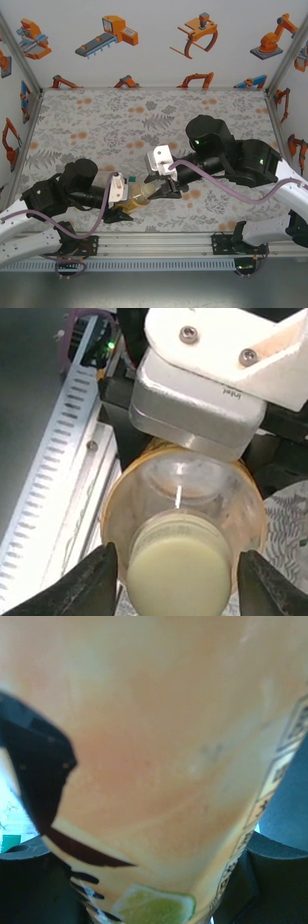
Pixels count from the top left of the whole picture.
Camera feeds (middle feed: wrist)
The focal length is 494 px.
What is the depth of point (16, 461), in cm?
53.2
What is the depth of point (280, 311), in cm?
22.1
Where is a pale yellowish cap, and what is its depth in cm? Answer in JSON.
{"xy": [180, 585], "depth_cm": 14.2}
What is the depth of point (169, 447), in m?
0.17
